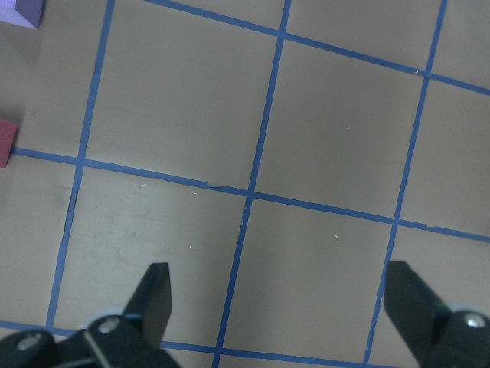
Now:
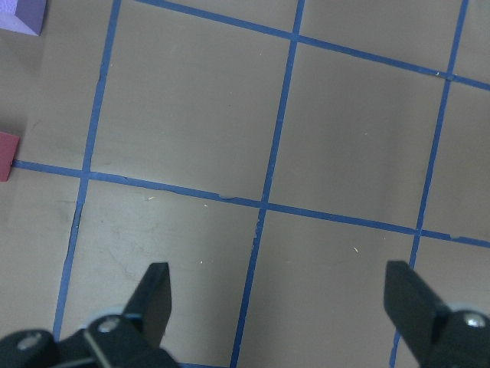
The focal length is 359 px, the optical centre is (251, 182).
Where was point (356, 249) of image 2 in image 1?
[337, 237]
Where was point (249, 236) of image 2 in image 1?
[236, 223]
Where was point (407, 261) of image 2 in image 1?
[385, 248]
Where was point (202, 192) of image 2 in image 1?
[192, 181]
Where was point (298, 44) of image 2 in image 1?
[285, 41]
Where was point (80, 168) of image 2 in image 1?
[75, 155]
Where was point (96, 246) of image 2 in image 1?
[91, 230]
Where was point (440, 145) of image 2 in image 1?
[418, 139]
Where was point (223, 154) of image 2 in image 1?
[212, 145]
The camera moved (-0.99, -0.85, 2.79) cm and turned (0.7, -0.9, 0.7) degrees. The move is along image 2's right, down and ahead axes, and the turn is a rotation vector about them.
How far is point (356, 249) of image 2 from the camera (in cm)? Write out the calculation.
In image 1: (337, 237)
Lens distortion: small
Corrected for the turn = (337, 237) rotated by (-0.7, 0.9, -0.7) degrees = (344, 241)
Parallax in x = 344 - 356 = -12 px
Pixels from centre = 344 - 251 = 93 px
Depth = (focal length * move right - pixels from centre * move ahead) / parallax = (359 * (-0.99) - 93 * 2.79) / (-12) = (-355.41 - 259.47) / (-12) = -614.88 / (-12) = 51.2 cm
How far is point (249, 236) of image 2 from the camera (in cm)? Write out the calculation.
In image 1: (236, 223)
Lens distortion: small
Corrected for the turn = (236, 223) rotated by (-0.7, 0.9, -0.7) degrees = (242, 228)
Parallax in y = 228 - 236 = -8 px, too small to triangulate
Depth ~ 49.5 cm
